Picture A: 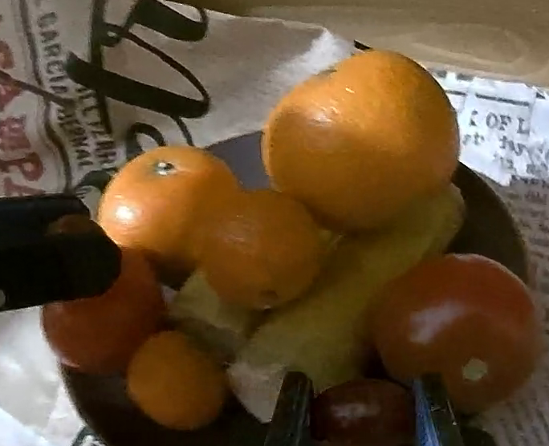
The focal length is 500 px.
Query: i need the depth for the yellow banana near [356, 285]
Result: 156 mm.
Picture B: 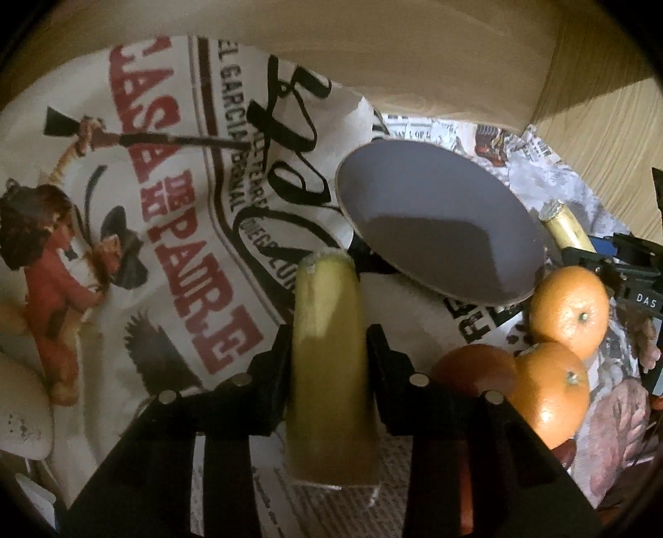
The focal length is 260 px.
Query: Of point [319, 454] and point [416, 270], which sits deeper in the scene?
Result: Point [416, 270].
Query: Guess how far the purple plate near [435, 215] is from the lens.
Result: 195 mm.
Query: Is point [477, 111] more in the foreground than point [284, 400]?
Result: No.
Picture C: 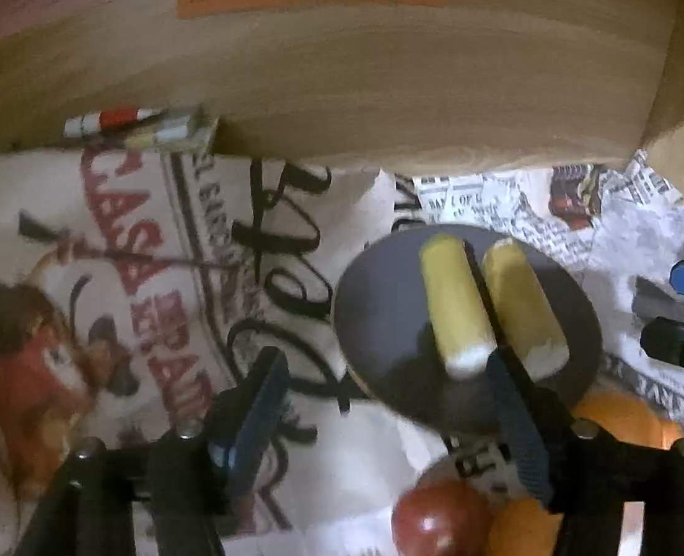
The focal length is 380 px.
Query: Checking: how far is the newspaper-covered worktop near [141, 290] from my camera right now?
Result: 217 mm.
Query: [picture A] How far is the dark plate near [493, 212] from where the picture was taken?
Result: 196 mm.
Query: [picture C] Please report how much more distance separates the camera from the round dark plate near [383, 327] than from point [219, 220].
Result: 44 mm.
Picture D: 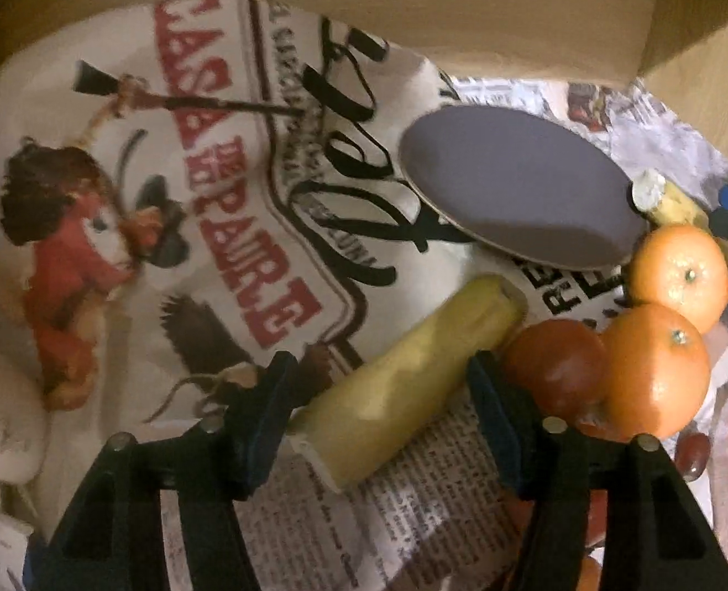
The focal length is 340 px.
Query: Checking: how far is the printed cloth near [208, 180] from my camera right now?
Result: 177 mm.
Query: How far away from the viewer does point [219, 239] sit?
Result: 199 mm.
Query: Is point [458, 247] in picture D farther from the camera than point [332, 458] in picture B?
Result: Yes.
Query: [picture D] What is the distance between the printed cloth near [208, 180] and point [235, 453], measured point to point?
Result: 162 mm.
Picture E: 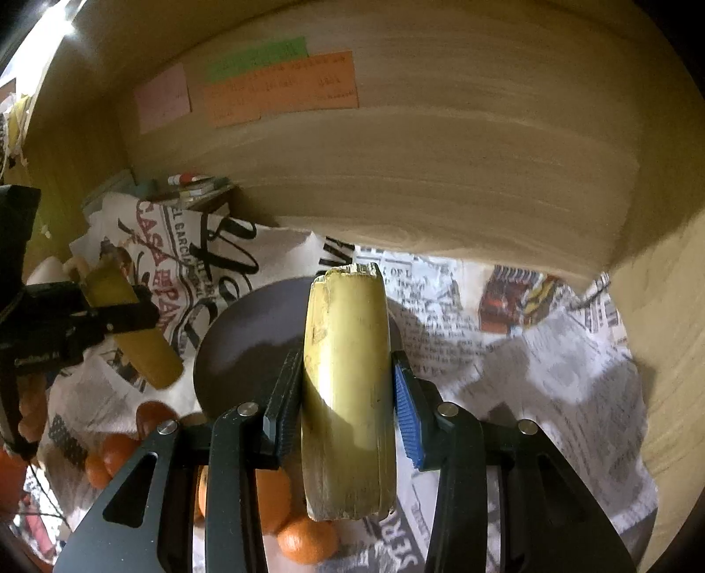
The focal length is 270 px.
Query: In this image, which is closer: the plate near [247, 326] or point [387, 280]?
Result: The plate near [247, 326].
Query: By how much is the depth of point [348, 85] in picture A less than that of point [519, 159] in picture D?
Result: 88 mm.
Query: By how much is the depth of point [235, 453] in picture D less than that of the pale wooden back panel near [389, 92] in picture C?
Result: 222 mm.
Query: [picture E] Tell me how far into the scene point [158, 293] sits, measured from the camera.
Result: 311 mm.
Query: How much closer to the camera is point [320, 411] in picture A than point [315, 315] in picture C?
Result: 170 mm.
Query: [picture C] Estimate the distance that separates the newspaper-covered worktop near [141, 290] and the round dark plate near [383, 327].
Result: 162 mm.
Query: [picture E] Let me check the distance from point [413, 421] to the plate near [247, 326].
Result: 235 mm.
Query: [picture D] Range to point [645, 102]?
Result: 300 mm.
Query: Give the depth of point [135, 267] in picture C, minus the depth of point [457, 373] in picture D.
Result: 87 mm.
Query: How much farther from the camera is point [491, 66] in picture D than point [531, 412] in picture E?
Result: 112 mm.
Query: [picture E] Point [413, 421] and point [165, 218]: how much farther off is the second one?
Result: 181 mm.
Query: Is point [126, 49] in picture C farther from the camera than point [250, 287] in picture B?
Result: Yes.
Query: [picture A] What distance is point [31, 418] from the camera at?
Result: 188 mm.
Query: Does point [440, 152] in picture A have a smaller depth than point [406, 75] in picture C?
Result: Yes.
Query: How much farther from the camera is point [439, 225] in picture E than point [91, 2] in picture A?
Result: 44 mm.
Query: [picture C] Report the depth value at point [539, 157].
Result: 366 mm.
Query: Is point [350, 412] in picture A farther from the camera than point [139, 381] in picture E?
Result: No.
